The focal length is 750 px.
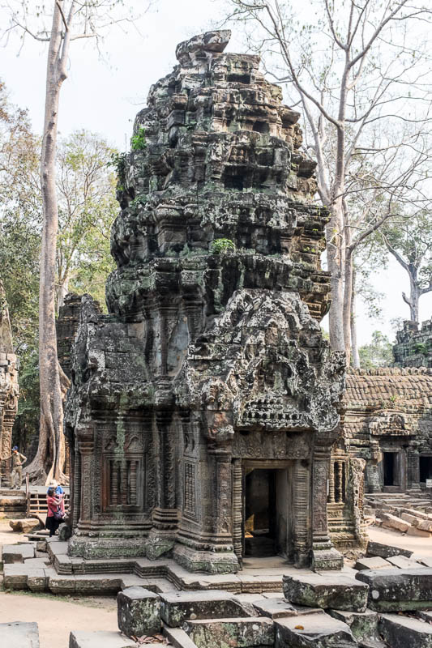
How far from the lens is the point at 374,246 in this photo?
121ft

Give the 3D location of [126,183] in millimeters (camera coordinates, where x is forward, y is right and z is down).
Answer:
(12664, -1512, -2384)

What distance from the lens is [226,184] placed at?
37.7 ft

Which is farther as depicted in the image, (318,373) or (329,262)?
(329,262)

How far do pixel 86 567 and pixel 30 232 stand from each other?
21.1 m

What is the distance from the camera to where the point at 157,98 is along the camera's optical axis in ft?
41.7

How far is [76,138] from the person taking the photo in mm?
31156

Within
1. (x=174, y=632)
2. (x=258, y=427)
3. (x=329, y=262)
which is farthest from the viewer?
(x=329, y=262)

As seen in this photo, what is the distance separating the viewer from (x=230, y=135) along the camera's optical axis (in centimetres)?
1134

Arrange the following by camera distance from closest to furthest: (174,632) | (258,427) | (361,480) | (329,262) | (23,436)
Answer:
(174,632), (258,427), (361,480), (329,262), (23,436)

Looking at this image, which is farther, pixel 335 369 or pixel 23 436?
pixel 23 436

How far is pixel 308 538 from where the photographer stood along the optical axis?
985cm

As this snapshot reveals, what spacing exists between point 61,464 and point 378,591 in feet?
45.3

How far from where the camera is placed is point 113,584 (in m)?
9.75

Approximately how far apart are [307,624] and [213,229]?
19.4 feet

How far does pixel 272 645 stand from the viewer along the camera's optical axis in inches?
271

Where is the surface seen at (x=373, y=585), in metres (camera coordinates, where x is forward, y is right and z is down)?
(7.70, 1.62, 2.69)

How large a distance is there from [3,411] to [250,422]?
15.5 m

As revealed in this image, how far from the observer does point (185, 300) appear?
10.9 m

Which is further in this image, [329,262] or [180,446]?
[329,262]

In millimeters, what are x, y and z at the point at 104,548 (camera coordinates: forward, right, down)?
(10305, -1543, 3103)

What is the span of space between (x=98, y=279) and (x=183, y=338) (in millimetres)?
24590

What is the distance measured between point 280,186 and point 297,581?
20.3 ft
